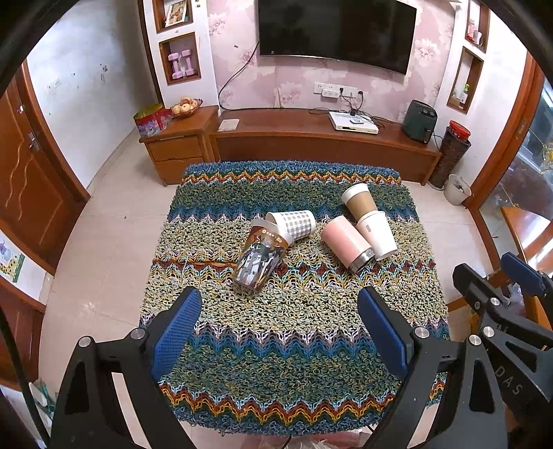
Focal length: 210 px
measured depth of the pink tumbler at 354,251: 36.9cm.
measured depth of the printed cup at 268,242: 36.3cm.
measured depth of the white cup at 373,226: 39.5cm.
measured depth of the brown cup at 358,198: 44.0cm.
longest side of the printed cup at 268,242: 11.8cm.
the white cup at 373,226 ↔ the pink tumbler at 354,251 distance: 7.4cm.
